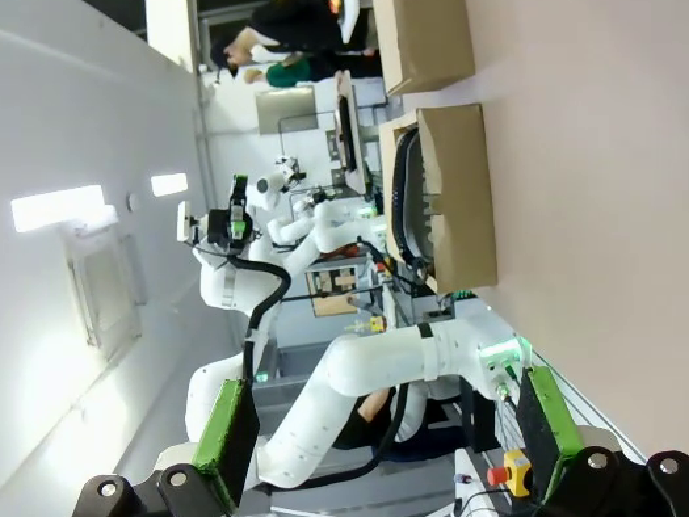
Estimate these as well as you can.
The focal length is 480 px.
farther object (the spot at <61, 67> | the spot at <631, 319>): The spot at <61, 67>
depth to the spot at <66, 420>: 212 centimeters
spatial distance the spot at <117, 392> to the spot at <412, 7>: 292 centimeters
distant one of the spot at <369, 265>, the spot at <412, 7>: The spot at <369, 265>
